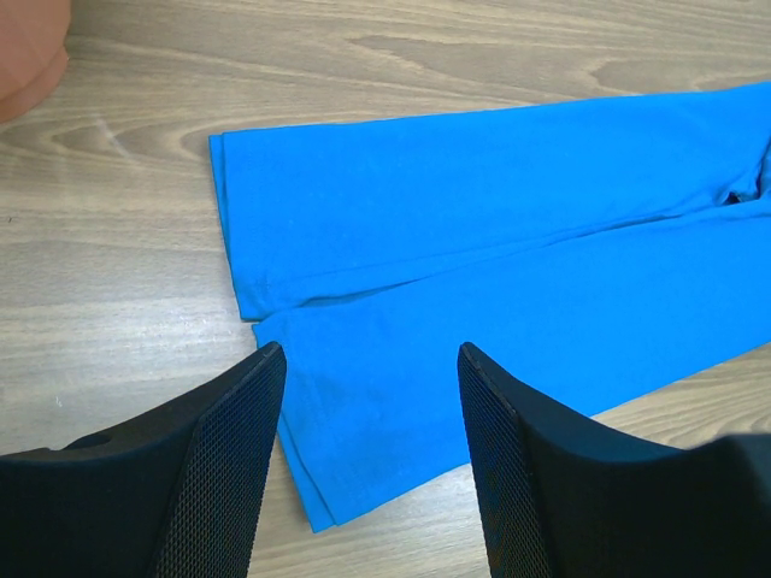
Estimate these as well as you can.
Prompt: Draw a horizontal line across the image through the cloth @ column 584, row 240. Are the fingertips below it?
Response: Yes

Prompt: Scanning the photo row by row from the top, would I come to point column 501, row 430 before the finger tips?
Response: No

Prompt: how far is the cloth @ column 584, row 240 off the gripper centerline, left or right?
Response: 14.4 centimeters to the right

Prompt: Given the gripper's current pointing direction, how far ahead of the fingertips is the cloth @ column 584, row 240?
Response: Approx. 16.0 centimeters

